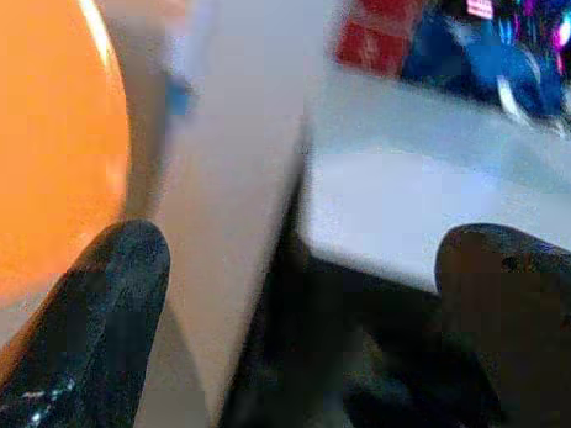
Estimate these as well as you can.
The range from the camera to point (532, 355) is 0.078m.
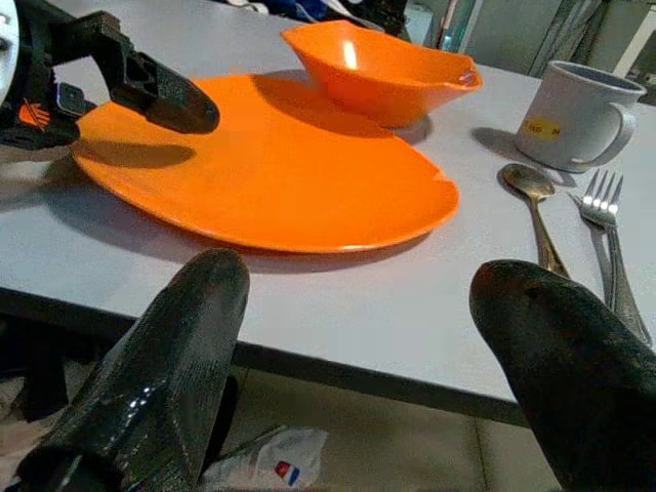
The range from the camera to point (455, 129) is 0.415m.
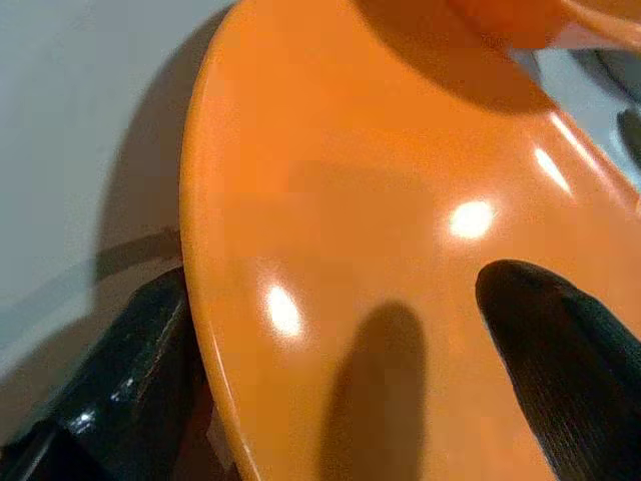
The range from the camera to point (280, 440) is 0.075m.
